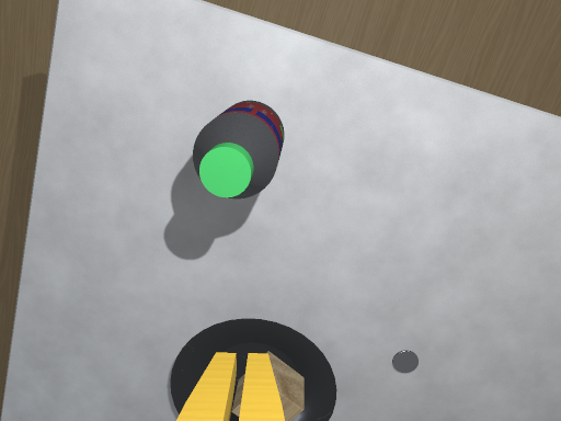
- Is the bottle further left than the gripper is? Reply YES or NO.
- YES
- Find the left/right offset of the coin relative to the tips of the gripper. Round it.
- 13 centimetres to the right
- How much do the fingers need to go left or right to get in line with pixel column 408, row 398? Round it.
- 13 centimetres to the right
- distance from fingertips to the plate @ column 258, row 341? Round it.
- 33 centimetres
